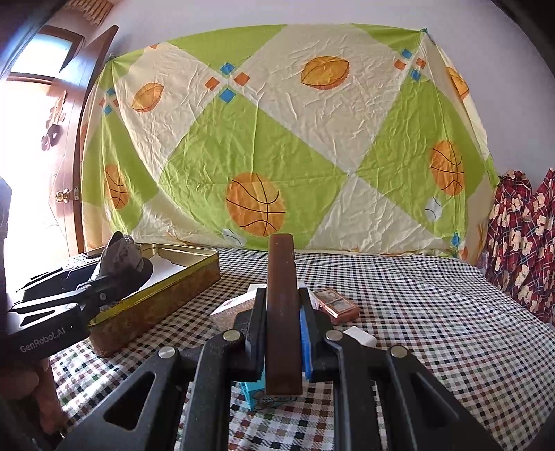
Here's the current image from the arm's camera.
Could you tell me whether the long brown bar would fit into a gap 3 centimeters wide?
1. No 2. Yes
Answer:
2
